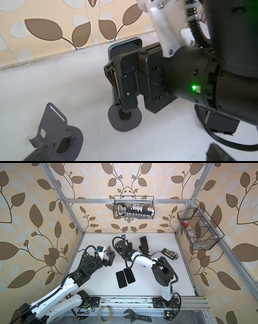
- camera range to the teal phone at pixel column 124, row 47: 28.1cm
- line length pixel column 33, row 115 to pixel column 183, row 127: 37.1cm
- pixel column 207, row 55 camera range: 14.4cm
